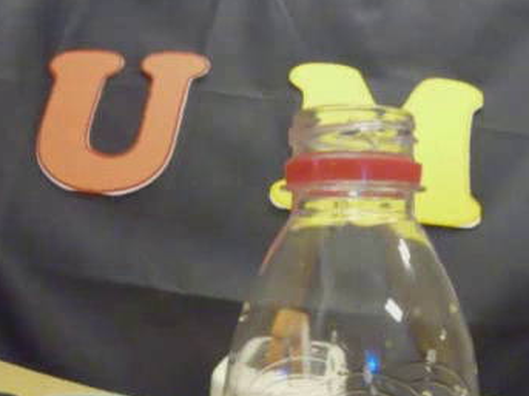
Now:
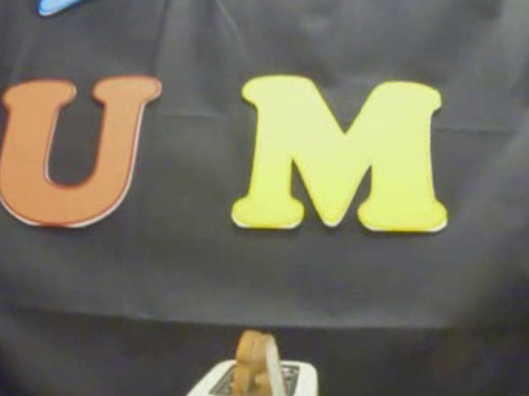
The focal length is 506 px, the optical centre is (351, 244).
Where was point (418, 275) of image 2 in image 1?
[446, 269]
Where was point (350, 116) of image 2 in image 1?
[393, 108]
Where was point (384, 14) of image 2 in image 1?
[433, 12]
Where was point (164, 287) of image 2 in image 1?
[195, 261]
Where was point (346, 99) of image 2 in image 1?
[390, 91]
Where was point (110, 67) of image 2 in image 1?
[160, 42]
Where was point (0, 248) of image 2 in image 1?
[33, 211]
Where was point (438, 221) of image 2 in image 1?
[471, 218]
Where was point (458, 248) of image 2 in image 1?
[488, 247]
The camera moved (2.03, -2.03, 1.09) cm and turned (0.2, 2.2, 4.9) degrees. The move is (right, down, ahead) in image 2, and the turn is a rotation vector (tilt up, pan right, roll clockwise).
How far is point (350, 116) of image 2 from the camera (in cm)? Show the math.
Match in image 1: (393, 108)
Lens distortion: too large to triangulate
Depth by eye ≈ 80.8 cm
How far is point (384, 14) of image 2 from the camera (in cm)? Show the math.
Match in image 1: (433, 12)
Lens distortion: too large to triangulate
Depth by eye ≈ 84.0 cm
